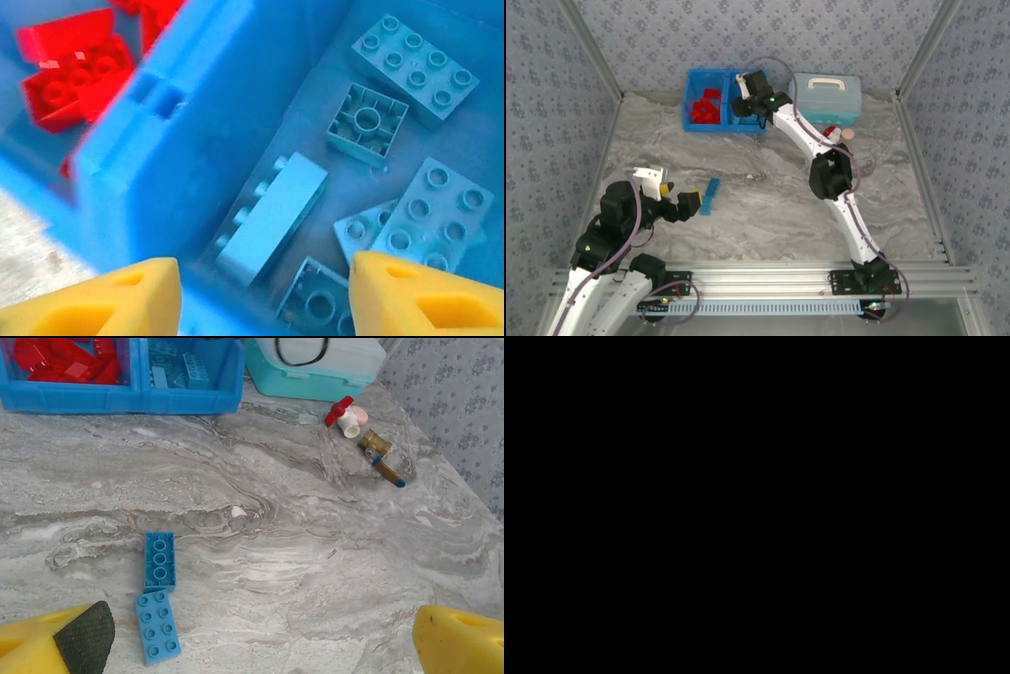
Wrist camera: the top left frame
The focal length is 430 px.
gripper has to go right for the divider at pixel <225, 46>? -> No.
So how far away from us is the divider at pixel <225, 46> in this picture? -> Approx. 14.6 cm.
Looking at the wrist feed, should the fingers be moved up or down to point at the divider at pixel <225, 46>? -> Up.
